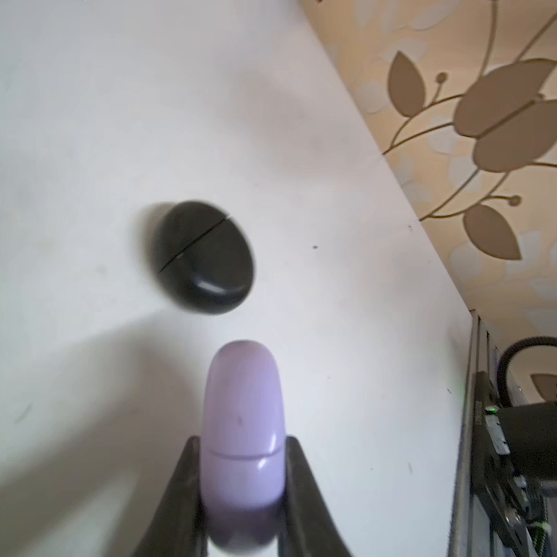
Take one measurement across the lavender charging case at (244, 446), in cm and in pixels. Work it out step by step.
Physical size ≈ 1.9 cm
Edges: (201, 445), (284, 447)
Apparent size = √((284 − 201)² + (447 − 445)²) = 83 px
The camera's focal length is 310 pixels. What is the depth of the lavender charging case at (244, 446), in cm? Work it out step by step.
Distance = focal length × physical size ÷ apparent size = 310 × 1.9 ÷ 83 = 7.1 cm
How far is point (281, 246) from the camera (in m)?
0.205
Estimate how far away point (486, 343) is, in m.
0.519
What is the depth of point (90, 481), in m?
0.089
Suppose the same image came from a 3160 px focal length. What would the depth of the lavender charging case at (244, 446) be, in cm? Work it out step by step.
Distance = focal length × physical size ÷ apparent size = 3160 × 1.9 ÷ 83 = 72.3 cm
